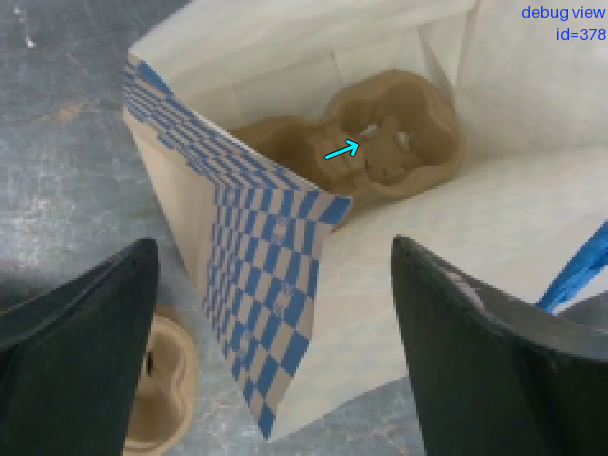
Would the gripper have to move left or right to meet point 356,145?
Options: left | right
right
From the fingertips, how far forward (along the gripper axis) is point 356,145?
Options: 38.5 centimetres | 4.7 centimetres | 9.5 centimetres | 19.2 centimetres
19.2 centimetres
